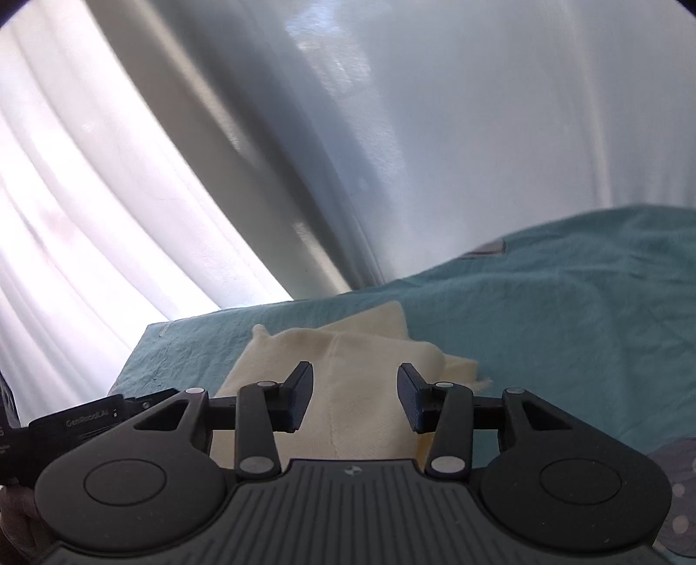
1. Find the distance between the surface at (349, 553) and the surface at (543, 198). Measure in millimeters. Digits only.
407
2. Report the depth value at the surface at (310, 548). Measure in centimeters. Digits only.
3.7
